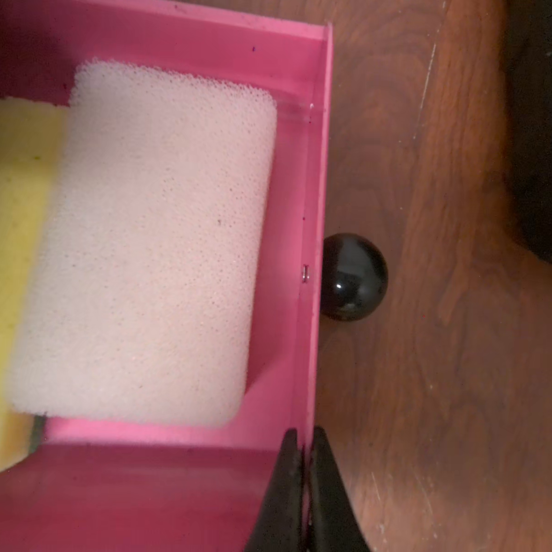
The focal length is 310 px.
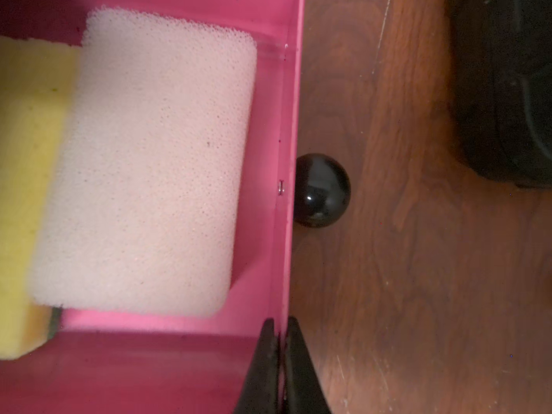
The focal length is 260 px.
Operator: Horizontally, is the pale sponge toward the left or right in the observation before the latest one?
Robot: left
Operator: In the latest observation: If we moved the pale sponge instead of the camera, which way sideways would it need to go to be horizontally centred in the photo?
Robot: right
